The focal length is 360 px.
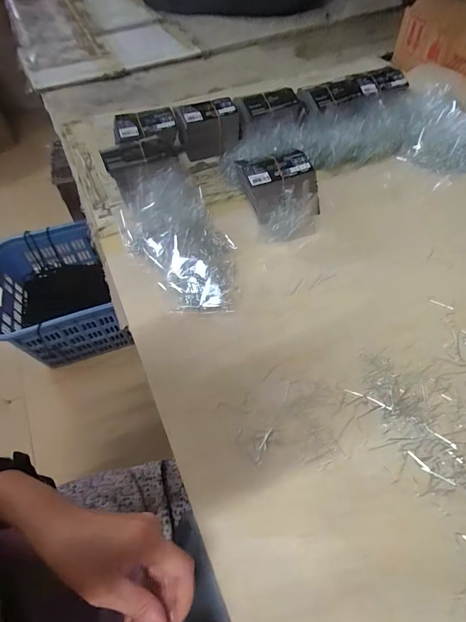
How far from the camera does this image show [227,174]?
622mm

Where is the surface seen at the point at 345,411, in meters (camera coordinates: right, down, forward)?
(0.117, 0.104, 0.374)

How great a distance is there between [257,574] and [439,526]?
0.163 m

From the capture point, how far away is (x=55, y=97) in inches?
33.23

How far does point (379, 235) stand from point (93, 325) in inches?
33.10

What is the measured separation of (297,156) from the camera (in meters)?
0.521

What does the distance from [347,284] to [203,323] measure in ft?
0.643

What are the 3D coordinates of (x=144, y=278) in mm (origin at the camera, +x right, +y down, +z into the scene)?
(-120, -44, 486)

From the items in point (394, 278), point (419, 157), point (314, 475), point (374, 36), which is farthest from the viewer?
point (374, 36)

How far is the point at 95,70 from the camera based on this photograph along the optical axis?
90.6 centimetres

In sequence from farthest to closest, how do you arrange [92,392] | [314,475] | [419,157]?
[92,392] → [419,157] → [314,475]

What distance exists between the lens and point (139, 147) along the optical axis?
0.562 m

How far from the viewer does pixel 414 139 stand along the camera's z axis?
2.035 ft

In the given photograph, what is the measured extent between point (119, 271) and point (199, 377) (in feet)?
0.697

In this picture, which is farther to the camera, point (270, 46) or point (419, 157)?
point (270, 46)

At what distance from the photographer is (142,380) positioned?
1.183 metres

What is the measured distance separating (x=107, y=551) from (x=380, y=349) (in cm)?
33.1

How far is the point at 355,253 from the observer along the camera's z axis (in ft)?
1.672

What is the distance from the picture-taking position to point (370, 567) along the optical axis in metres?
0.296

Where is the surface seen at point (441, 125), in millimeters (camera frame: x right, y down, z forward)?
(354, -315, 611)

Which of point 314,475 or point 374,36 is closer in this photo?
point 314,475

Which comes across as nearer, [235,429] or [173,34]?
[235,429]

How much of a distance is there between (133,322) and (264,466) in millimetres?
235
